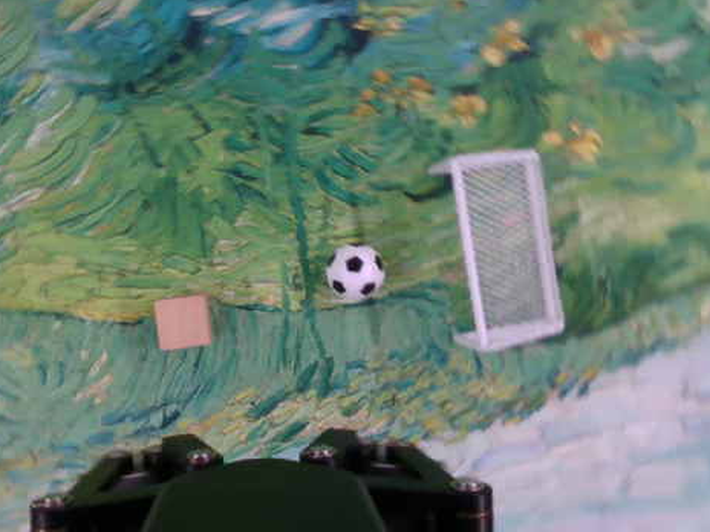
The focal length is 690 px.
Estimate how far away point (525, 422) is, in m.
0.448
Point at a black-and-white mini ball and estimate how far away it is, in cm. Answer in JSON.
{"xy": [357, 272], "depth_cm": 41.2}
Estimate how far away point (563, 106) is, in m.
0.446
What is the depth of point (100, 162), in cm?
44.4
